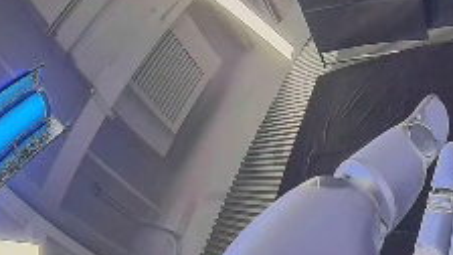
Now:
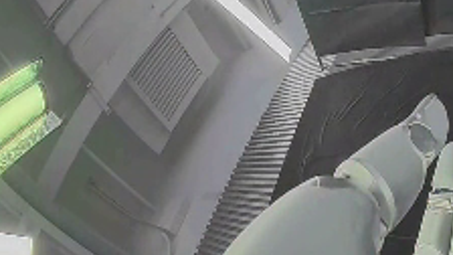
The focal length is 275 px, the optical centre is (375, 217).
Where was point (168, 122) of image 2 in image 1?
[172, 124]
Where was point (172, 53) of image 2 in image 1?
[175, 56]
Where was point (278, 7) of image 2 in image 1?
[279, 5]
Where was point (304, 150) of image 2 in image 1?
[308, 148]
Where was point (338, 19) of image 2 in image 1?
[339, 15]
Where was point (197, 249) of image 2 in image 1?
[203, 250]
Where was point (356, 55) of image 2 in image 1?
[358, 51]
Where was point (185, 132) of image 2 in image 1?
[189, 134]
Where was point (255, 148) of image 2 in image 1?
[260, 147]
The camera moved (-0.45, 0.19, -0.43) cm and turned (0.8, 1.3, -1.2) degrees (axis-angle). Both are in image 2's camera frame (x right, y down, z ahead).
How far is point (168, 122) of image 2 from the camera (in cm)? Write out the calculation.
In image 1: (172, 124)
Lens distortion: too large to triangulate
Depth by eye ≈ 148.2 cm
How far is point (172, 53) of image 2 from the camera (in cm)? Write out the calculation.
In image 1: (175, 56)
Lens distortion: too large to triangulate
Depth by eye ≈ 143.2 cm
